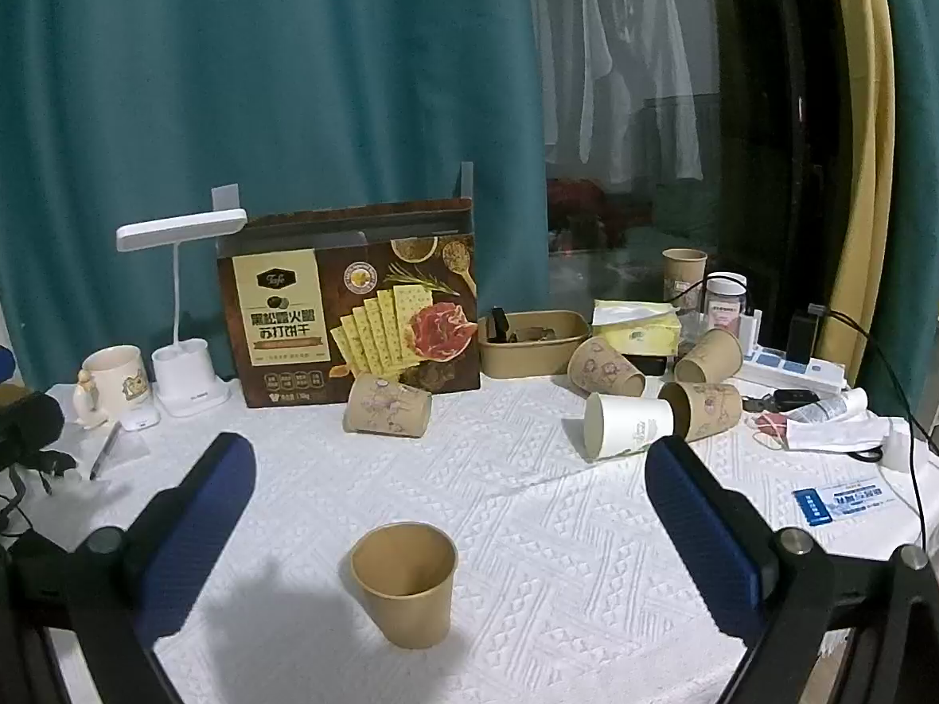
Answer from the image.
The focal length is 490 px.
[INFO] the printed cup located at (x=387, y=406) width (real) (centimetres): 6.6
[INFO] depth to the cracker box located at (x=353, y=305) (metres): 0.614
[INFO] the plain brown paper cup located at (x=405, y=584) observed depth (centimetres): 32.2
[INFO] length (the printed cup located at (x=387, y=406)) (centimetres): 9.8
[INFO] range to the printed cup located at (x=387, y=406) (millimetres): 548
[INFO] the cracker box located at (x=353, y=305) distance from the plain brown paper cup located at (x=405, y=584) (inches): 14.5
